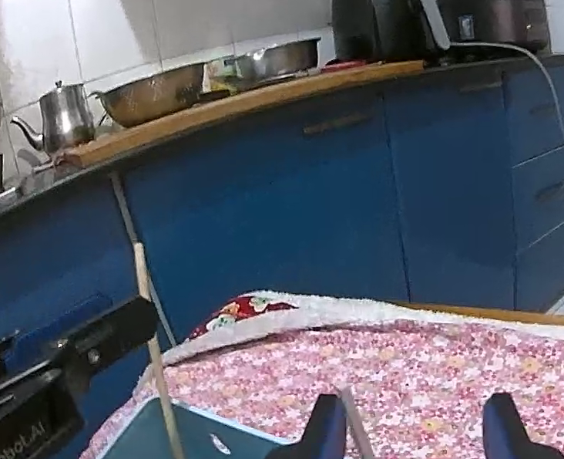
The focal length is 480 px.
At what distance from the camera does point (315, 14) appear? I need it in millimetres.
That's 1273 millimetres.

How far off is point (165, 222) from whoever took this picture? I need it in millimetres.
Roughly 651 millimetres from the viewpoint.

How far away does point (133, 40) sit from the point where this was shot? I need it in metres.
Somewhere near 1.043 metres.

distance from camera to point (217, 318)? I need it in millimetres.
Close to 510 millimetres.

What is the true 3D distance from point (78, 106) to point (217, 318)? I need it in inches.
~26.2 inches

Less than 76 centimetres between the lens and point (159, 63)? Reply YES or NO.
NO

